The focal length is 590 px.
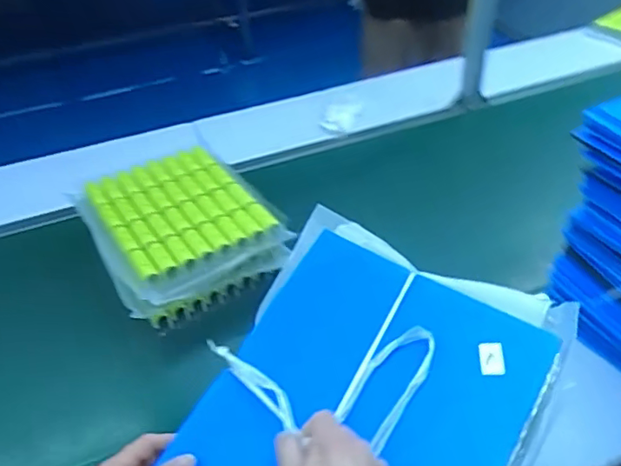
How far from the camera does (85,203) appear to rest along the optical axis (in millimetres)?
1139

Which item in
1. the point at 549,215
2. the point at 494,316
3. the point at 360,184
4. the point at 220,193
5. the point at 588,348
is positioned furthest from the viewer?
the point at 549,215

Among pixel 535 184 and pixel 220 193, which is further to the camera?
pixel 535 184

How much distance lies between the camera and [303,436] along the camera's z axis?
0.502m

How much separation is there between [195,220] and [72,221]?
0.394m

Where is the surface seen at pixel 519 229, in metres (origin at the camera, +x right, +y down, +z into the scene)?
(0.632, -0.009, 1.767)

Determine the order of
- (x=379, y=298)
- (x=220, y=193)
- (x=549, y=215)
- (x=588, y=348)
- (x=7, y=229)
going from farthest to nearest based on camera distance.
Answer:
(x=549, y=215), (x=7, y=229), (x=220, y=193), (x=588, y=348), (x=379, y=298)

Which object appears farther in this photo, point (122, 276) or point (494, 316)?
point (122, 276)

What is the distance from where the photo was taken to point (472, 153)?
5.249 ft

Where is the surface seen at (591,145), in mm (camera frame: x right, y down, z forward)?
(378, -118, 788)

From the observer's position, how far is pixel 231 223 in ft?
3.461

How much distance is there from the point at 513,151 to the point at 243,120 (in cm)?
77.1

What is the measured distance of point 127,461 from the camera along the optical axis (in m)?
0.547

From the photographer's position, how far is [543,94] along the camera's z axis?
1694 millimetres

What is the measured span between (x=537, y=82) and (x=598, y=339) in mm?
1043

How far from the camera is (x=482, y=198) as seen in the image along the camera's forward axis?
1701 mm

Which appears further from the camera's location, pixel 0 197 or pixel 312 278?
pixel 0 197

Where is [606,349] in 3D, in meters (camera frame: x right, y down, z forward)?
(0.444, 0.175, 0.878)

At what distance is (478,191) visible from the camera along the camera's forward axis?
5.526 ft

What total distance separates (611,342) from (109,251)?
2.701ft

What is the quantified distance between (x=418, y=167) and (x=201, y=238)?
0.776m

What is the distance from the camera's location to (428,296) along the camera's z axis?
0.596 metres

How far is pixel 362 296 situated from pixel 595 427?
1.552ft
